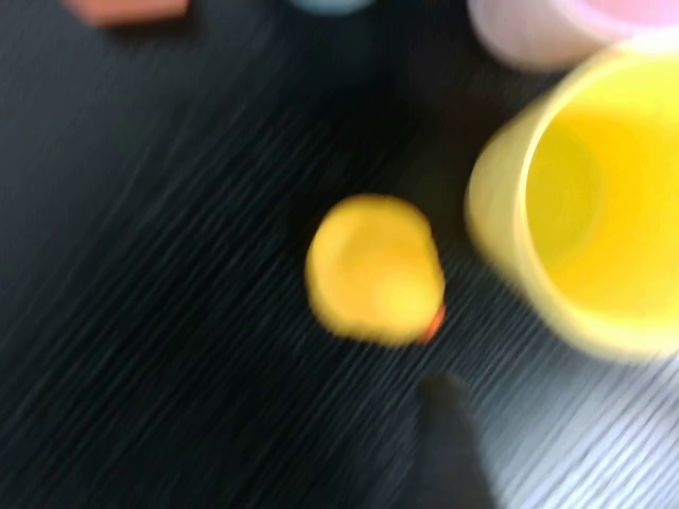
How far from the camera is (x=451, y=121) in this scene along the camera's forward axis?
26.8 centimetres

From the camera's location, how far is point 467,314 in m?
0.27

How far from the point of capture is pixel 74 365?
0.26 metres

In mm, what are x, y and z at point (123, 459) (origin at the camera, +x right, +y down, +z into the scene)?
(-88, 80, 262)

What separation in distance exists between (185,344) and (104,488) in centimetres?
6.6

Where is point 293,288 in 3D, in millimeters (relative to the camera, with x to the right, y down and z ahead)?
(-20, 12, 265)

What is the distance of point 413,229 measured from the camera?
0.24 metres

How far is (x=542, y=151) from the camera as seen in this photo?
26.8 cm

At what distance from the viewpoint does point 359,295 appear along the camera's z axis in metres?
0.23

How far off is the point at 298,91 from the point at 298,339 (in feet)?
0.34

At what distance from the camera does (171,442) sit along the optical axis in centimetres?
26.3

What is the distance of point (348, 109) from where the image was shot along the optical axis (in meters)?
0.27

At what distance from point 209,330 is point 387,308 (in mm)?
80

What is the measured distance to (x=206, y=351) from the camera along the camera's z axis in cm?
26.4

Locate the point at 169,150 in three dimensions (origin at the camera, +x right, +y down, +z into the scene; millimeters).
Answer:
(-70, -45, 262)

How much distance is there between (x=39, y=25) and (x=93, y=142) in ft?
0.17

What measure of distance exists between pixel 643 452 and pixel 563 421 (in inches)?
1.46

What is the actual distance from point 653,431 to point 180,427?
0.649 ft
